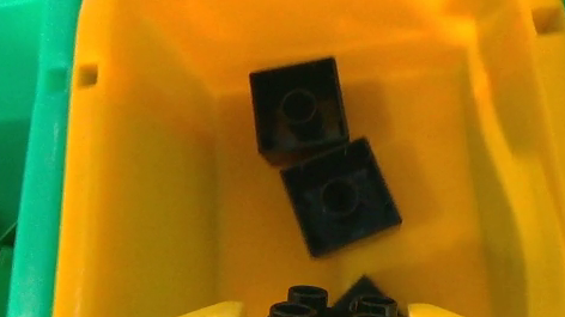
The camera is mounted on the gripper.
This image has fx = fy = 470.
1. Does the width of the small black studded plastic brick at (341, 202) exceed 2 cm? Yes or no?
Yes.
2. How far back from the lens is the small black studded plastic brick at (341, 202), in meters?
Around 0.153 m.
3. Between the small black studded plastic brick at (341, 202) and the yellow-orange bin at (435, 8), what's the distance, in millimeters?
Somewhere around 67 mm.
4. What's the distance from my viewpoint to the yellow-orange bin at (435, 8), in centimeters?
Looks like 14.2 cm.
